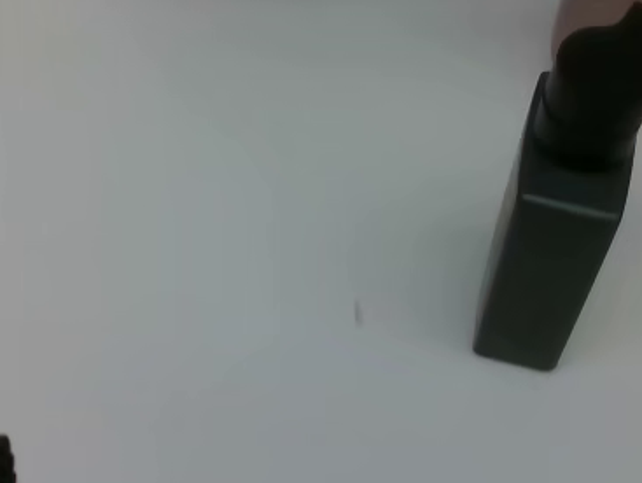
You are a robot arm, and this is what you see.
Operator: Camera distance of pixel (362, 189)?
Robot: 18.1 in
Operator: Give the depth of pixel (177, 184) relative to the camera.
Robot: 18.0 in
Operator: Looking at this photo, is pixel (147, 34) farther from the camera than pixel (9, 375)? Answer yes or no.
Robot: yes
Operator: From the camera, how far is pixel (462, 275)?
Robot: 17.2 in
Operator: What distance separates pixel (385, 247) from the camera?
Robot: 17.4 in
Operator: How far is pixel (362, 189) located from pixel (462, 275)?
Robot: 2.3 in
Operator: Find the distance between pixel (380, 154) and the camera.
Robot: 18.5 in
